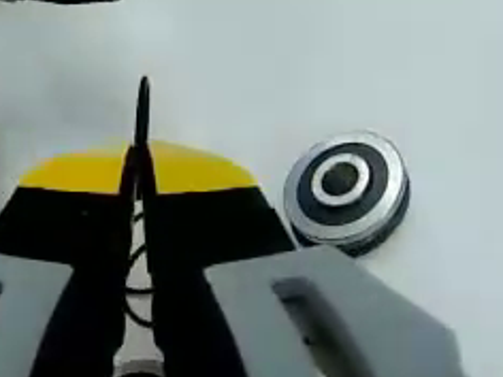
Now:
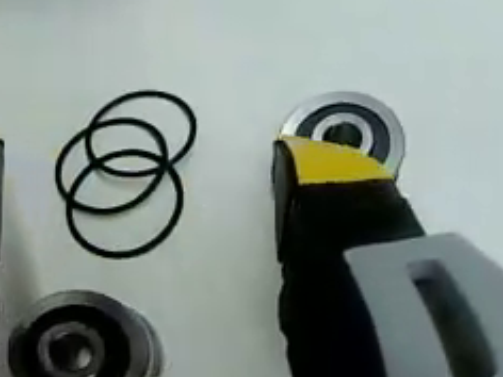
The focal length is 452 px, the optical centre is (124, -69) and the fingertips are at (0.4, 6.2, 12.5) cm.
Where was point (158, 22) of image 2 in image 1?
[178, 114]
